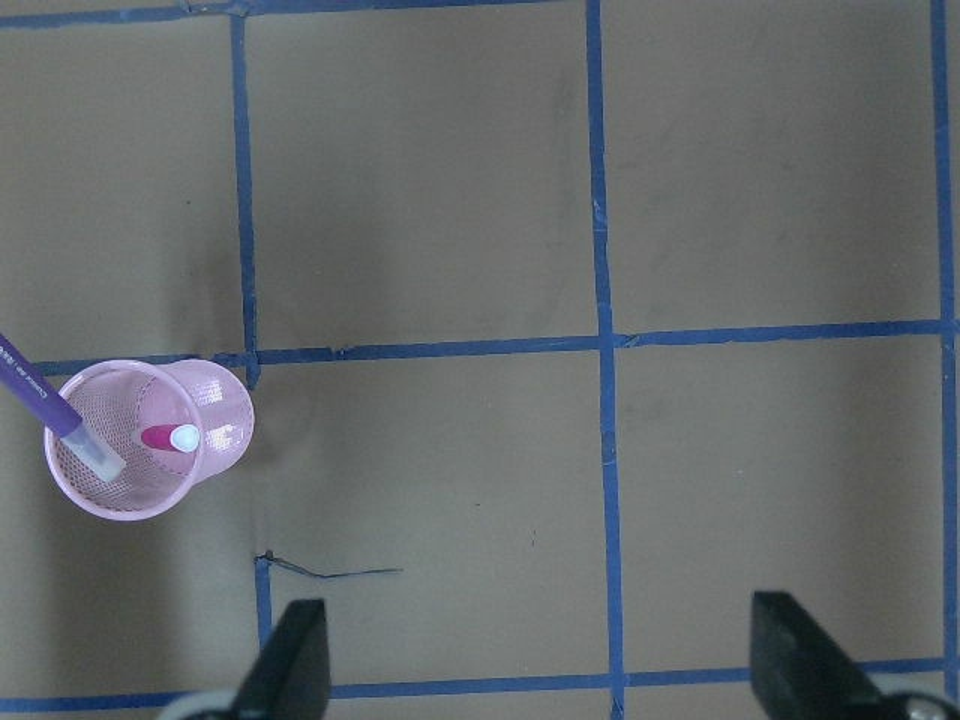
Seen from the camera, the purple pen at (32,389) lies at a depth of 32.4 cm.
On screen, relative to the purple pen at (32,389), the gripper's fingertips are lower.
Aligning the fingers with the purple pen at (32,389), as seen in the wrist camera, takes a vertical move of 2.6 cm up.
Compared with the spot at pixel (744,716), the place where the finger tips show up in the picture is higher.
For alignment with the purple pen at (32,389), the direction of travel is left.
